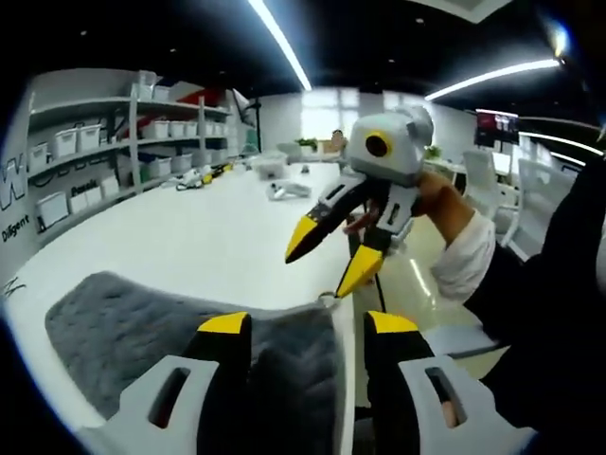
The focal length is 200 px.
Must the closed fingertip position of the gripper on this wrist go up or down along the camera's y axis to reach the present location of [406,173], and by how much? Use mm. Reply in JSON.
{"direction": "up", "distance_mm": 102}

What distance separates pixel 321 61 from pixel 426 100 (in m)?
3.270

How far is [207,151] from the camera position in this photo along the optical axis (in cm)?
335.4

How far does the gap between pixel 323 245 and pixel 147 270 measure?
29.8cm

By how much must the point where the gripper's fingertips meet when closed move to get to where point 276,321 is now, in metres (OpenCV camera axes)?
(-0.023, 0.028, 0.030)

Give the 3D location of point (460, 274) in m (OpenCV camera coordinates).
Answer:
(0.202, 0.062, 0.201)

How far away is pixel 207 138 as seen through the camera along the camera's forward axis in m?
3.553

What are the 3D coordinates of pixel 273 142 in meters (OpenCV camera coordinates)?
(-0.964, -2.433, 5.370)

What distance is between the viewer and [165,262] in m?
0.272

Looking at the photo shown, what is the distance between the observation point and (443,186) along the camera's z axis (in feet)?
0.701

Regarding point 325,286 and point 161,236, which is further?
point 161,236

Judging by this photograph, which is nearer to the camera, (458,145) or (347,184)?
(347,184)

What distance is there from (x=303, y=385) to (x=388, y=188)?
0.195 m

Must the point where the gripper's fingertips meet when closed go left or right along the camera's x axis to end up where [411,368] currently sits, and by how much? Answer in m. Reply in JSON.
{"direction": "right", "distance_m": 0.044}

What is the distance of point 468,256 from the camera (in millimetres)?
189

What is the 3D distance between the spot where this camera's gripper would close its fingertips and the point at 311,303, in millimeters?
85

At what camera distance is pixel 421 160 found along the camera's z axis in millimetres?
173

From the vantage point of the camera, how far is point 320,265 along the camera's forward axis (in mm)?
272

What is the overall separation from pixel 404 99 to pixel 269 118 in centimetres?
401.5

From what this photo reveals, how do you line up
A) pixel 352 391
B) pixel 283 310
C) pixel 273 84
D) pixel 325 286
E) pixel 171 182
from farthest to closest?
pixel 273 84 > pixel 171 182 > pixel 325 286 > pixel 283 310 > pixel 352 391

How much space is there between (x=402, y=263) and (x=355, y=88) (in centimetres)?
522.2

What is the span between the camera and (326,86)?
4.660 meters

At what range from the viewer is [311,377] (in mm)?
102

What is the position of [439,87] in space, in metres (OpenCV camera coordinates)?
(3.540, -3.712, 3.466)

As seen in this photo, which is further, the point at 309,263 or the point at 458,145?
the point at 458,145

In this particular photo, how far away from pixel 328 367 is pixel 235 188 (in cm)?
77.3

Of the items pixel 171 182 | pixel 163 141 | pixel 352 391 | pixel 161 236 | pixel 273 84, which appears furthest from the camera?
pixel 273 84
